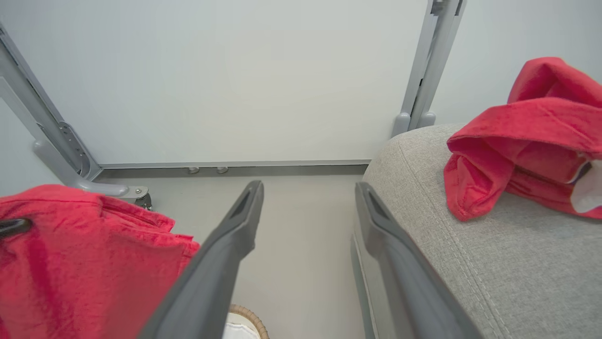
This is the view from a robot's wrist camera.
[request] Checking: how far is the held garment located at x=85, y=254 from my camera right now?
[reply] Roughly 180 millimetres.
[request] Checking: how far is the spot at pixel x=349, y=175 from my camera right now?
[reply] Roughly 780 millimetres.
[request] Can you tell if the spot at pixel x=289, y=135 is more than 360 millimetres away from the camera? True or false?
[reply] True.
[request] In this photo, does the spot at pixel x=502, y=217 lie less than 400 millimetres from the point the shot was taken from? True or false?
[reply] True.
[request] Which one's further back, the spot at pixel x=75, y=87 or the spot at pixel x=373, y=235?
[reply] The spot at pixel x=75, y=87.
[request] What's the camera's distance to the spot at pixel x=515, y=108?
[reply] Roughly 173 millimetres.
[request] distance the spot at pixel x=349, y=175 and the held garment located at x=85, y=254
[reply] Roughly 691 millimetres.
